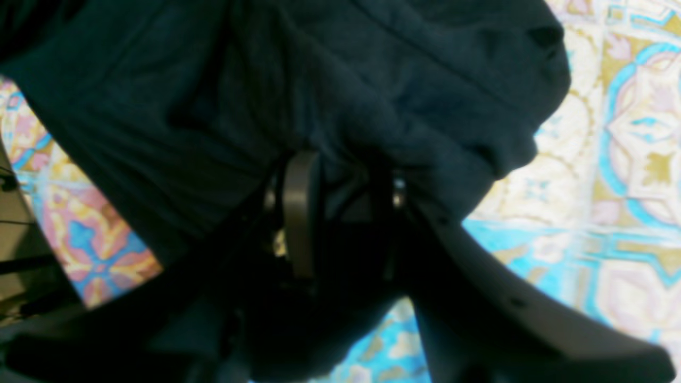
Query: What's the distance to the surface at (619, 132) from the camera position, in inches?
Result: 4.6 inches
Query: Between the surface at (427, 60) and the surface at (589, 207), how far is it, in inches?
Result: 3.6 inches
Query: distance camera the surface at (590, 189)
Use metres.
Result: 0.120 metres
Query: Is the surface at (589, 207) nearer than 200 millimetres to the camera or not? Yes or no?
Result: yes
